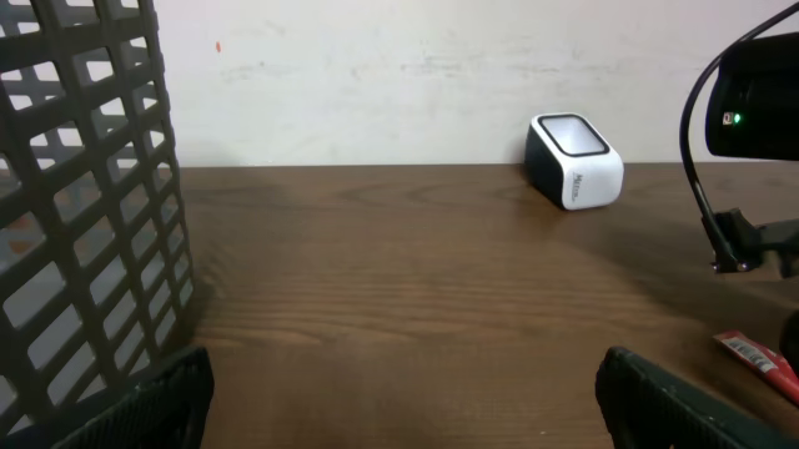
| forward fingertip travel left to the red wrapper at pixel (764,361) | 157 mm |
| the red wrapper at pixel (764,361) lateral offset relative to the gripper | 274 mm right |
